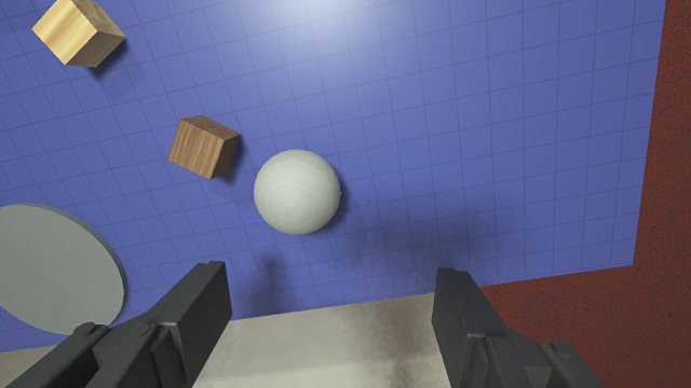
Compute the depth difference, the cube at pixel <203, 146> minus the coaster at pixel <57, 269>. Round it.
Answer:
-5 cm
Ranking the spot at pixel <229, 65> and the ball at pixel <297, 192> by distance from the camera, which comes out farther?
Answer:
the spot at pixel <229, 65>
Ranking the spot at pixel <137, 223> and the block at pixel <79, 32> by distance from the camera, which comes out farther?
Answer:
the spot at pixel <137, 223>
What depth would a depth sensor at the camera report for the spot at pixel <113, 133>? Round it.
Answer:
16 cm
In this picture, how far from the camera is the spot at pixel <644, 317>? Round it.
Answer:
95 cm
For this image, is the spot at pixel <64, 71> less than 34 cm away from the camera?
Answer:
yes
